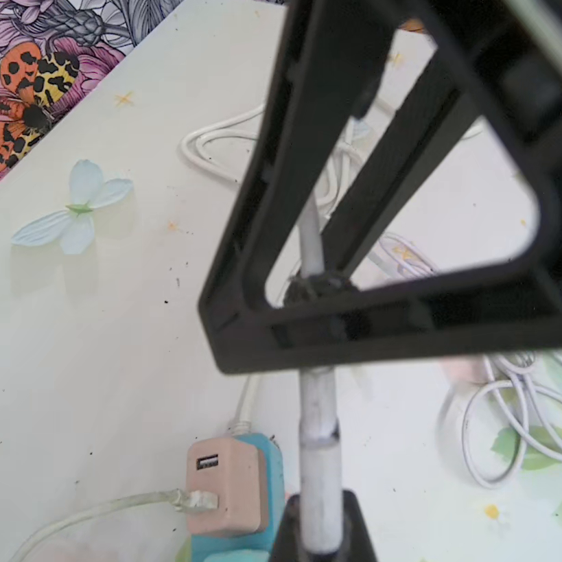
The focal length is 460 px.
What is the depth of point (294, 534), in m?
0.082
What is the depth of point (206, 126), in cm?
47.9
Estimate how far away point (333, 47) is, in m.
0.065
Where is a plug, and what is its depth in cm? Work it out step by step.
Location: (227, 466)
Edges: (185, 487), (265, 486)
Apparent size = √((265 − 185)² + (487 − 486)²) = 80 px
Physical size ≈ 4.3 cm
Depth = focal length × physical size / apparent size = 460 × 4.3 / 80 = 24.7 cm
